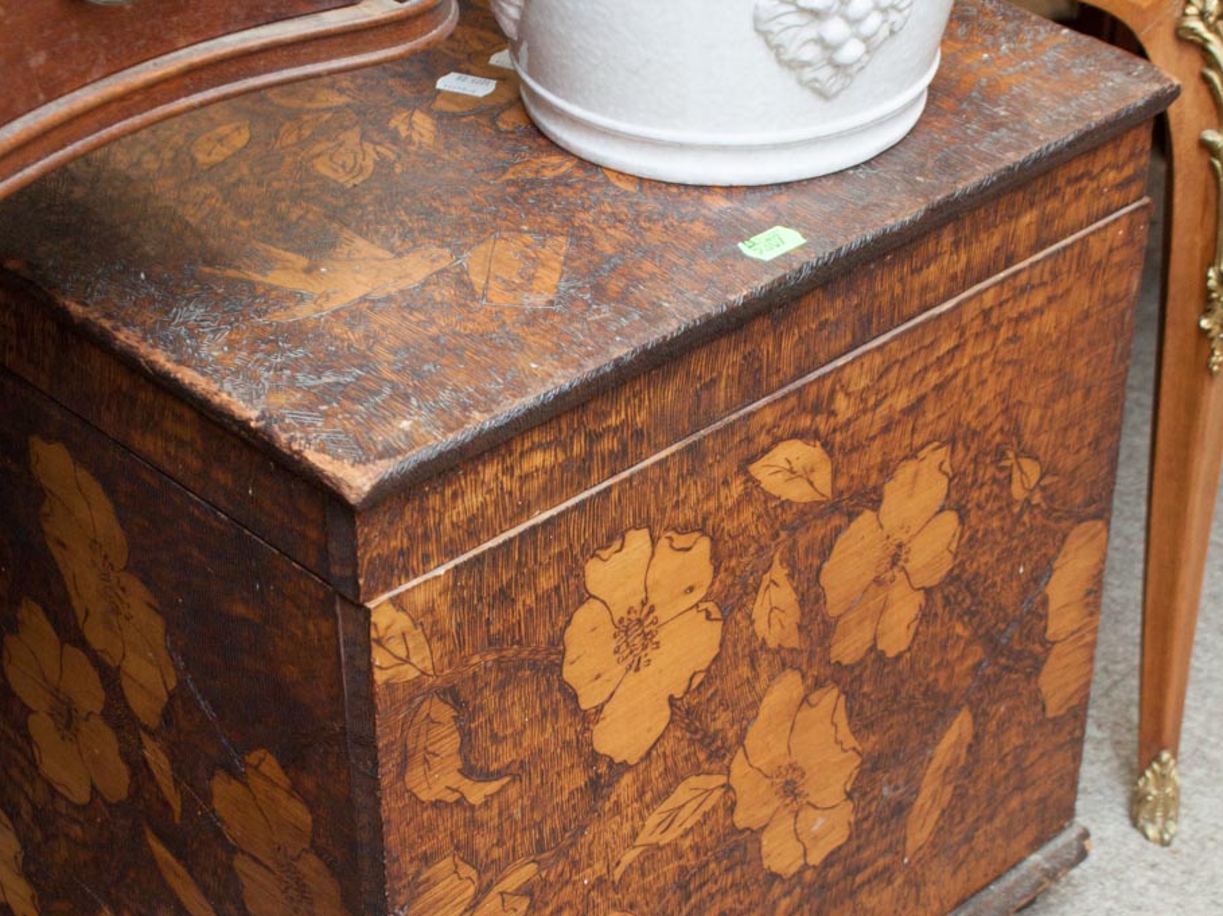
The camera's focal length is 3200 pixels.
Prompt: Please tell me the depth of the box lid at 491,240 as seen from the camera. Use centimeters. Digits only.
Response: 147.7

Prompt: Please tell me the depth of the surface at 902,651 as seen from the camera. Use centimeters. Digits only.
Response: 165.4

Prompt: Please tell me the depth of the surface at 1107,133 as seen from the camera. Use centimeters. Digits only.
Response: 156.3

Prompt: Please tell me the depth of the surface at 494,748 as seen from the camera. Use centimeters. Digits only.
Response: 146.5

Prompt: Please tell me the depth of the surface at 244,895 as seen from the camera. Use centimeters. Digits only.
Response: 156.6

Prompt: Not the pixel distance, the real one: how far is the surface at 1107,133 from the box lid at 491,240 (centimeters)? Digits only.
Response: 31.9

